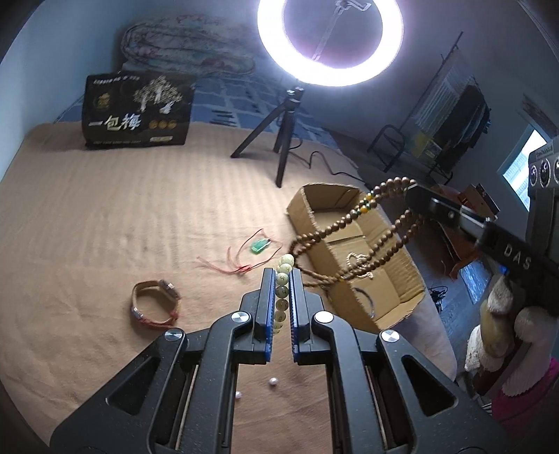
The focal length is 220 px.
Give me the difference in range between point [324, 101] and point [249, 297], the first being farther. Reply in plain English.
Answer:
Point [324, 101] sits 153.9 cm further back.
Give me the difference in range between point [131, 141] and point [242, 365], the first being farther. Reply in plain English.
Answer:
Point [131, 141] sits 13.1 cm further back.
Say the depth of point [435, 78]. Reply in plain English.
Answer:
118.7 cm from the camera.
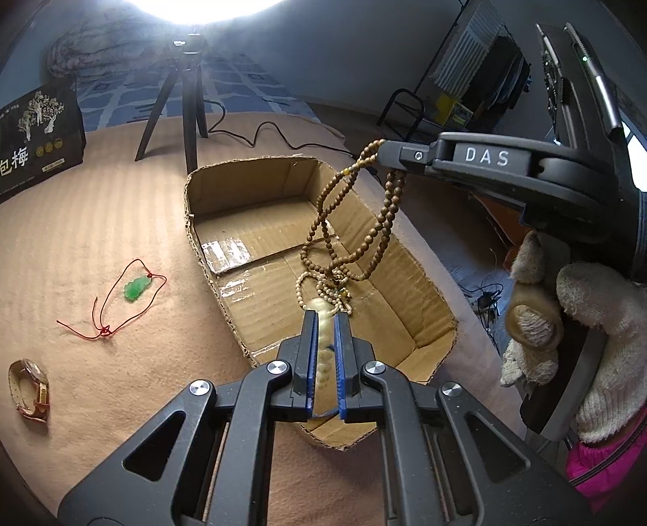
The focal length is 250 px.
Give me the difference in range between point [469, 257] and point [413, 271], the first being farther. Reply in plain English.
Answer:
Point [469, 257] sits 80.6 cm further back.
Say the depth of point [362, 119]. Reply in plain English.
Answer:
169.0 cm from the camera.
